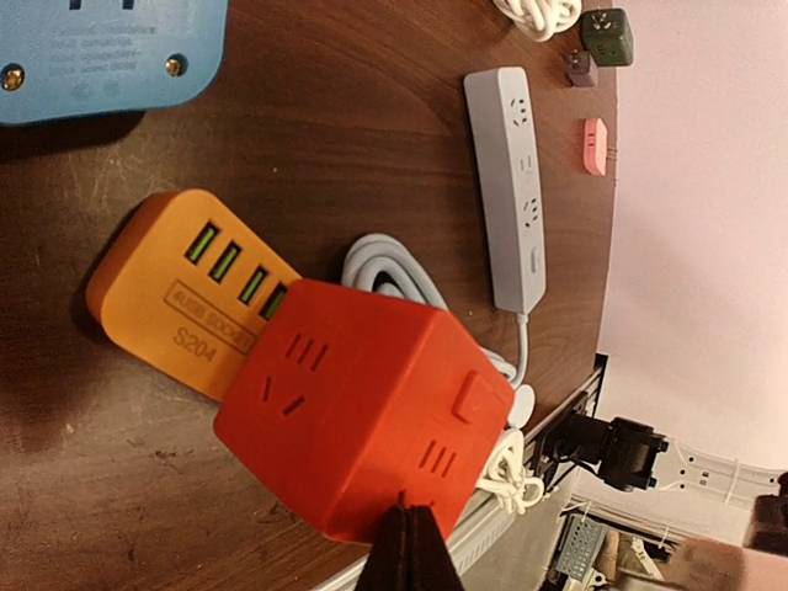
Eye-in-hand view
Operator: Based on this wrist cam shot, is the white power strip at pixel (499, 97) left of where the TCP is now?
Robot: No
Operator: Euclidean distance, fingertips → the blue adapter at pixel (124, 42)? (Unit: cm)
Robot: 13.2 centimetres
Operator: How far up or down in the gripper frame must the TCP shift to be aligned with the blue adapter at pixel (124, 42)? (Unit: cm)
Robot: Up 11.4 centimetres
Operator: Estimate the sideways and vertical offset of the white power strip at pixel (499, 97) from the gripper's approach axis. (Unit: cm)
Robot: Right 5.3 centimetres; up 10.9 centimetres
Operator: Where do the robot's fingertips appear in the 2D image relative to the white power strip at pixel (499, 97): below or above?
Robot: Below
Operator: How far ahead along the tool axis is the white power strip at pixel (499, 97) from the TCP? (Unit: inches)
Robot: 7.5 inches
